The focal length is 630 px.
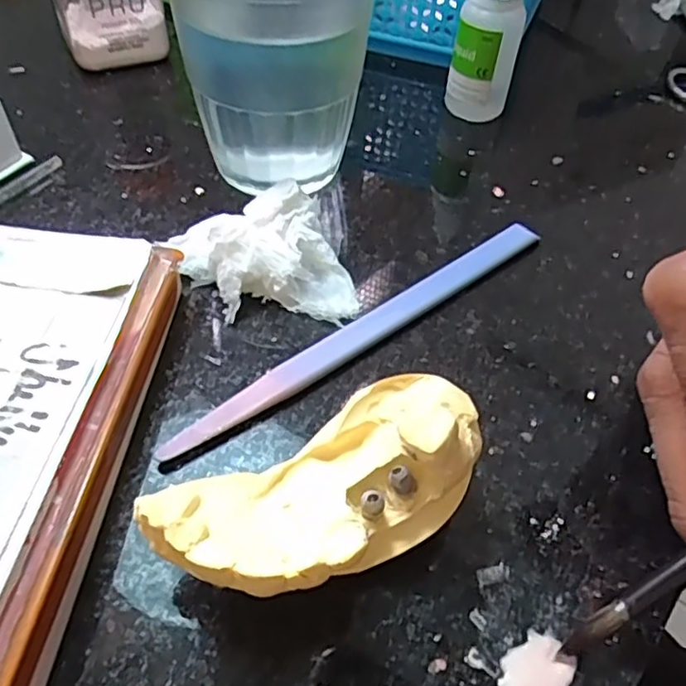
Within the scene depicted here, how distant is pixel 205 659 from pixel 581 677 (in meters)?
0.075

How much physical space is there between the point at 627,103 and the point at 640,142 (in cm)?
3.5

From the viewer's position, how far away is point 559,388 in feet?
0.563

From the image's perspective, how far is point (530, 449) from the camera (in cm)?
15.9

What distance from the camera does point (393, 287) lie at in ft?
0.636

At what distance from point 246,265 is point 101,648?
0.330 ft

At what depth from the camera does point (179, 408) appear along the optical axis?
161mm

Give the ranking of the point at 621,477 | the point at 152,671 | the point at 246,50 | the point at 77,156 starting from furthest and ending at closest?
the point at 77,156 → the point at 246,50 → the point at 621,477 → the point at 152,671

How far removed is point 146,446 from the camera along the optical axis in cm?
15.4

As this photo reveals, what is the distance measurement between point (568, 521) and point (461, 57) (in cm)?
18.1

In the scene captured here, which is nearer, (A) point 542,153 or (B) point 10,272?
(B) point 10,272

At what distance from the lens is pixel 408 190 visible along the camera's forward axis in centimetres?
34.2

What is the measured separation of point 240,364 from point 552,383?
86 mm

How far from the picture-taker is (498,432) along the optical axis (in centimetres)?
16.2

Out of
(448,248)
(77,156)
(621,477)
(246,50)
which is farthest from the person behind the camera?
(77,156)

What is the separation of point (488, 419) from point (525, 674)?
0.199ft

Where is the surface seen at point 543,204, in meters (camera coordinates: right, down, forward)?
(0.073, -0.050, 0.227)

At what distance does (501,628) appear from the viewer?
0.131 m

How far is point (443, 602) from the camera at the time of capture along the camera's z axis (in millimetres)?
133

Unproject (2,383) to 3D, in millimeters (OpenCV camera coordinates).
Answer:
(-75, 9, 137)

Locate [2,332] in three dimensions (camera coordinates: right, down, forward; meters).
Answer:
(-0.080, -0.002, 0.147)

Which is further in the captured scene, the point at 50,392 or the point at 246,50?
the point at 246,50
